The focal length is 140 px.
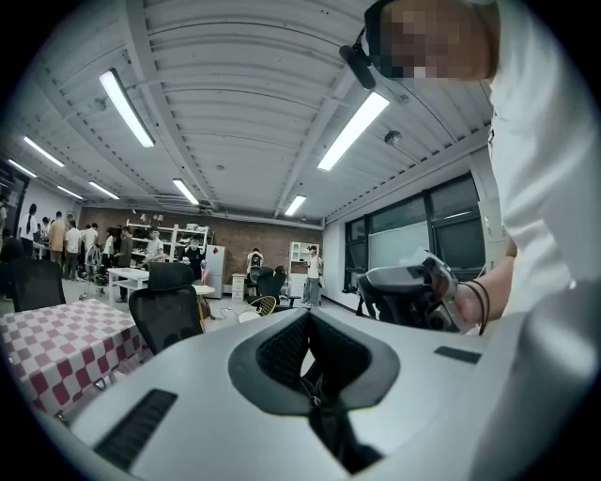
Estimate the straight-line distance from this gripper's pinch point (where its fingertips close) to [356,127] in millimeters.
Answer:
1666

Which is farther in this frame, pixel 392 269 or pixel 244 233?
pixel 244 233

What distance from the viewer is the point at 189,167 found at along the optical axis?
201.3 centimetres

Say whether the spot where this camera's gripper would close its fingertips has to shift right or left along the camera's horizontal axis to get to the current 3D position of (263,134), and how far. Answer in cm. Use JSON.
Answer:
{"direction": "left", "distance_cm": 57.1}

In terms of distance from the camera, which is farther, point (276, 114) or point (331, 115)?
point (276, 114)

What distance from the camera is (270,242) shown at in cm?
483.2

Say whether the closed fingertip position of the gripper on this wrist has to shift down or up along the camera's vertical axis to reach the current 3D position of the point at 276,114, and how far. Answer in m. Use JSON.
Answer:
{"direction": "up", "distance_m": 1.576}

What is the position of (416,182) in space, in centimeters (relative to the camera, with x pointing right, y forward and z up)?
(205.6, 208.2, 104.1)

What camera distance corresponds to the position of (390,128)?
3.916 ft

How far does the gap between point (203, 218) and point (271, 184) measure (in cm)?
291.2

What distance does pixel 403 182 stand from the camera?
2.250 meters

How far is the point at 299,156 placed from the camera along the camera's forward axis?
2.013m

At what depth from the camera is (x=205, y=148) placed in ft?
6.048

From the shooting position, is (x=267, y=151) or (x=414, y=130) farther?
(x=267, y=151)

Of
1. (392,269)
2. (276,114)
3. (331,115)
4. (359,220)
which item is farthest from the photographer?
(359,220)

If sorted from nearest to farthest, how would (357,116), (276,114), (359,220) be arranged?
(357,116) < (276,114) < (359,220)

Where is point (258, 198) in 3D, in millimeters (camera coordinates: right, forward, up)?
(-1262, 3824, 1163)

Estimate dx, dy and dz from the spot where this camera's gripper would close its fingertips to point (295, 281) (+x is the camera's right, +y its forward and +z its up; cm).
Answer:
(-27.7, 449.9, -133.2)

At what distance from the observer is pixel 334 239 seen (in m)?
4.626

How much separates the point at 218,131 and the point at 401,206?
3.728m

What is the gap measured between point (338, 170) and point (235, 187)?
95.85 inches

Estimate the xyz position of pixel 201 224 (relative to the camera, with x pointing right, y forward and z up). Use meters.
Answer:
(-3.393, 4.125, 0.494)

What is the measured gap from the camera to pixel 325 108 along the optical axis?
3.797 feet

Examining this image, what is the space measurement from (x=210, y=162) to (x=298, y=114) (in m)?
1.881

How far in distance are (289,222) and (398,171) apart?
3548mm

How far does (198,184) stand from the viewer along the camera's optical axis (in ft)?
8.497

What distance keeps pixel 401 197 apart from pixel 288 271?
3.950m
